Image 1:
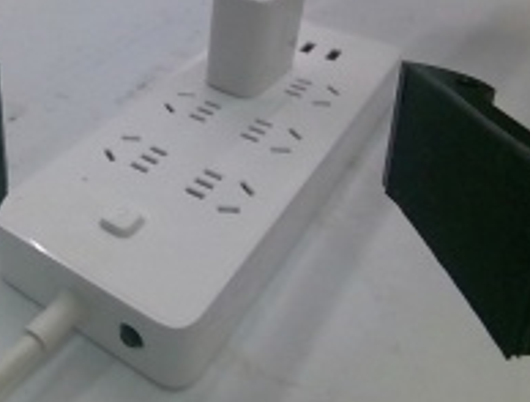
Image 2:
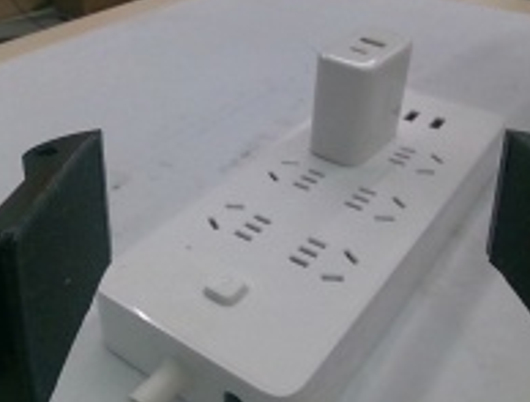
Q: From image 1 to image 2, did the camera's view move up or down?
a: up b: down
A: a
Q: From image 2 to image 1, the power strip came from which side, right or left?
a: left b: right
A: b
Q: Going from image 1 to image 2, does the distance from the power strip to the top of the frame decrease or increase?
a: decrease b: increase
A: b
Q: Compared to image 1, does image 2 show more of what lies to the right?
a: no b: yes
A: a
